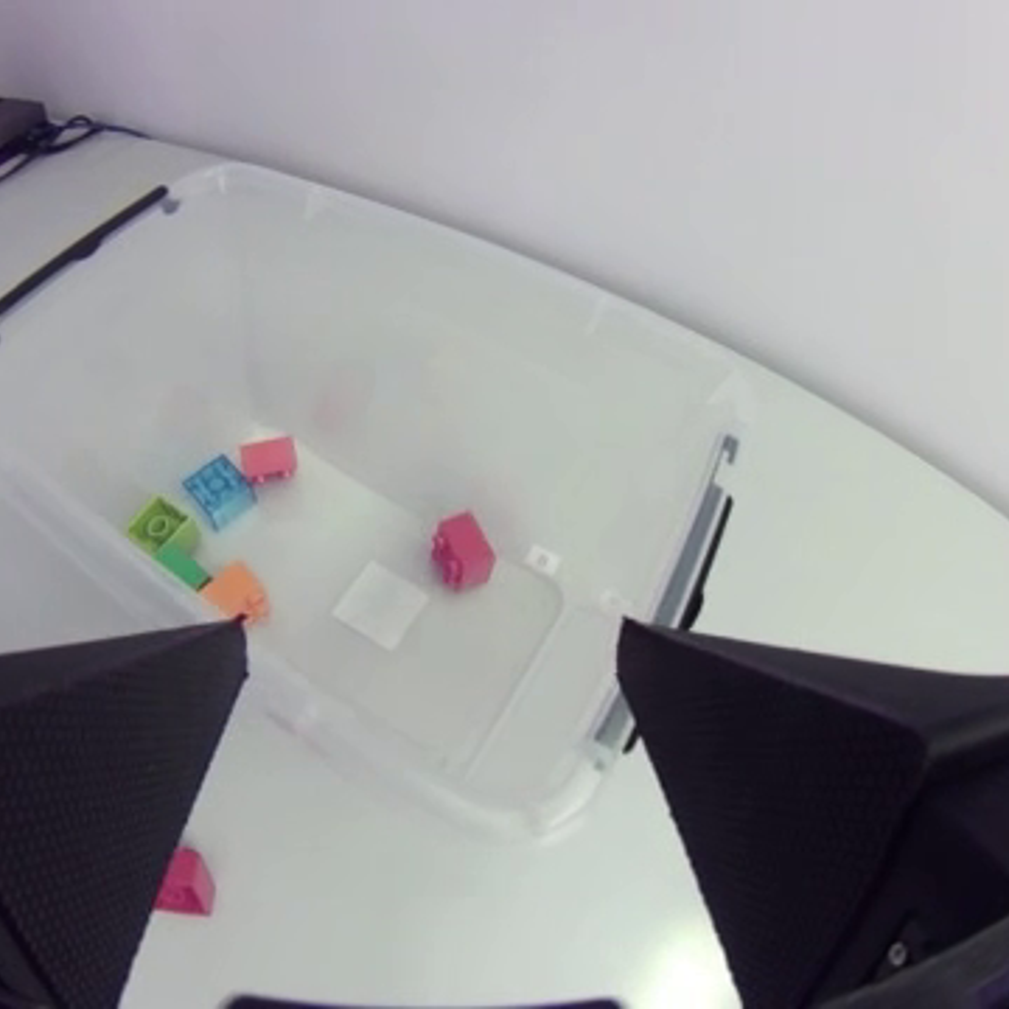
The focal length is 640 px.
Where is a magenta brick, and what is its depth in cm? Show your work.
Pixel: (466, 547)
Endpoints: (445, 520), (474, 587)
Size in pixels = sqrt((474 - 445)^2 + (587 - 520)^2) = 73 px
Actual size: about 4.0 cm
Depth = focal length * actual size / size in pixels = 640 * 4.0 / 73 = 35.1 cm
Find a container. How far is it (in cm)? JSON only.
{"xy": [410, 253], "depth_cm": 26.5}
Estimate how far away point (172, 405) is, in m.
0.33
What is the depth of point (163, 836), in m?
0.07
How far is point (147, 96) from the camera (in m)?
0.63
